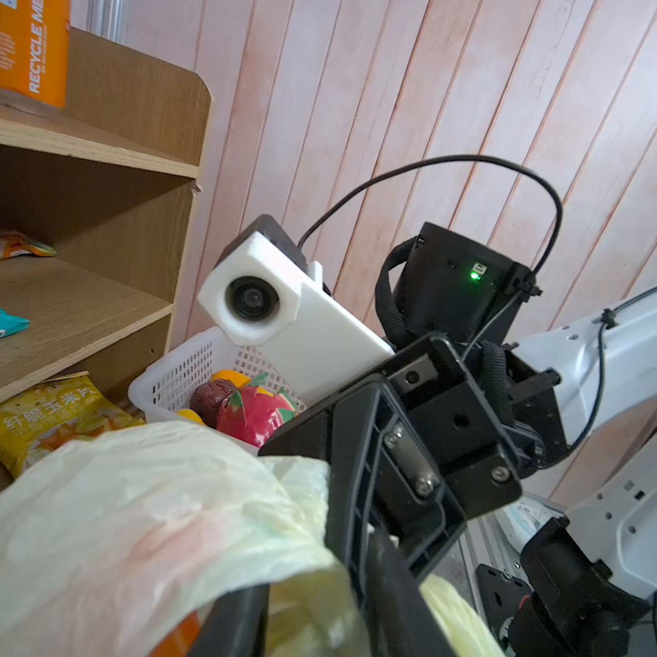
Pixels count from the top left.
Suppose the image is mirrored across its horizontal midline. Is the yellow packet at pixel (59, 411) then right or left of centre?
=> left
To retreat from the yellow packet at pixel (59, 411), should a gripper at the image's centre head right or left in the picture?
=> right
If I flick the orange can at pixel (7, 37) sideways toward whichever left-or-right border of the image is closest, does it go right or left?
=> left
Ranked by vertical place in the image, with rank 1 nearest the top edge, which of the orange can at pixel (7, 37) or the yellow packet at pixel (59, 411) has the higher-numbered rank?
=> the yellow packet
